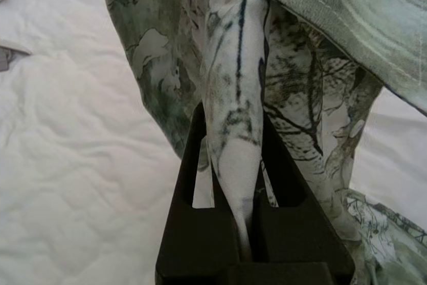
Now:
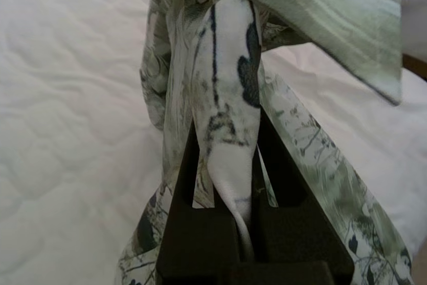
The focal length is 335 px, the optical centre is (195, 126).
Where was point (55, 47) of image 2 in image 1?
[82, 115]
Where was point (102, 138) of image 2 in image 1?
[134, 203]
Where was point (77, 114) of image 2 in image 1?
[109, 181]
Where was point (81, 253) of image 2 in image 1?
out of view
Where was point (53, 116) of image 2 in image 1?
[86, 185]
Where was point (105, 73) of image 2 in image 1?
[131, 135]
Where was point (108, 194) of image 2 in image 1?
[146, 263]
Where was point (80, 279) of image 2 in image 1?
out of view
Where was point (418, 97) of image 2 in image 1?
out of view
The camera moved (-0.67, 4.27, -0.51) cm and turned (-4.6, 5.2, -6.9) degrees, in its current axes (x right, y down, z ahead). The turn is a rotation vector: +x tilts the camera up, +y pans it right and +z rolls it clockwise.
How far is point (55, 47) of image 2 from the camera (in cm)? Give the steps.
Match in image 1: (82, 115)
Lens distortion: small
Corrected for the turn = (82, 115) rotated by (4.6, -5.2, 6.9) degrees = (50, 71)
Disparity in y = 71 − 47 = 24 px
Pixels from centre = 71 − 126 = -55 px
Depth = (focal length × move down − pixels from centre × move ahead) ÷ disparity = (335 × 4.27 − (-55) × (-0.51)) ÷ 24 = (1430.45 − 28.05) ÷ 24 = 1402.4 ÷ 24 = 58.4 cm
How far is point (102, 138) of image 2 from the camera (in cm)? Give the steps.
Match in image 1: (134, 203)
Lens distortion: small
Corrected for the turn = (134, 203) rotated by (4.6, -5.2, 6.9) degrees = (96, 167)
Disparity in y = 167 − 138 = 29 px
Pixels from centre = 167 − 126 = 41 px
Depth = (focal length × move down − pixels from centre × move ahead) ÷ disparity = (335 × 4.27 − 41 × (-0.51)) ÷ 29 = (1430.45 − (-20.91)) ÷ 29 = 1451.36 ÷ 29 = 50.0 cm
